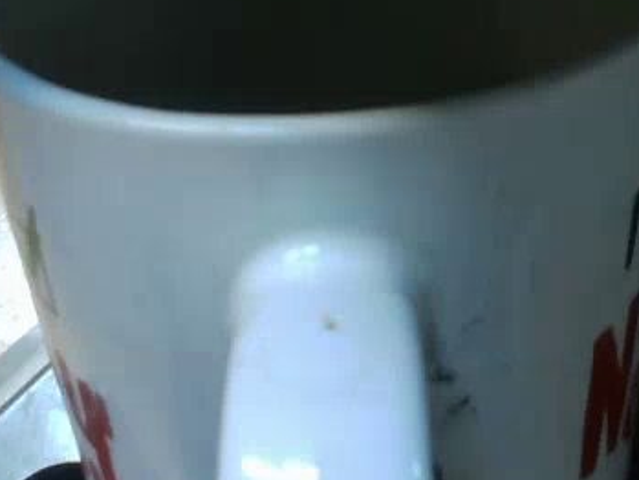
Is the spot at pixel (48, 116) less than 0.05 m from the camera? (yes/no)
No
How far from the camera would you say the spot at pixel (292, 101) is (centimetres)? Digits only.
10.5
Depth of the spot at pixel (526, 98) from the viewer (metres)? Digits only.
0.104
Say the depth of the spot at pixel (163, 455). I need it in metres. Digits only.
0.128
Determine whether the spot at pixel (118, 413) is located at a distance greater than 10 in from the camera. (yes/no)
No
